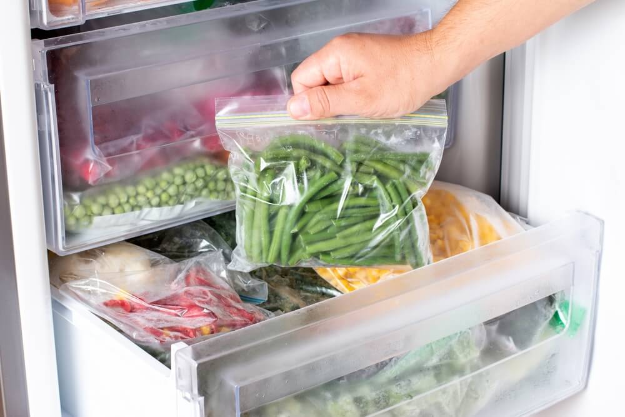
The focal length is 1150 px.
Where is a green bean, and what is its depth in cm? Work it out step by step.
Pixel: (262, 219)
Endpoints: (257, 261), (267, 170)
Span in the image = √((267 - 257)² + (261 - 170)²) = 92 px
Real span ≈ 7.2 cm
Depth = focal length × real span / span in the image = 1150 × 7.2 / 92 = 90.0 cm
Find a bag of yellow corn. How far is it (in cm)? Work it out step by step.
Pixel: (447, 232)
Endpoints: (330, 282), (499, 205)
Span in the image = √((499 - 330)² + (282 - 205)²) = 186 px
Real span ≈ 16.5 cm
Depth = focal length × real span / span in the image = 1150 × 16.5 / 186 = 102.0 cm
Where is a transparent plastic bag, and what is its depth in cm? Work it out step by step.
Pixel: (329, 184)
Endpoints: (231, 175), (426, 190)
Span in the image = √((426 - 231)² + (190 - 175)²) = 196 px
Real span ≈ 15.7 cm
Depth = focal length × real span / span in the image = 1150 × 15.7 / 196 = 92.1 cm
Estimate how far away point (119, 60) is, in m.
0.88
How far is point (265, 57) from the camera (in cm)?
94.9
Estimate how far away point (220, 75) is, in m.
0.93
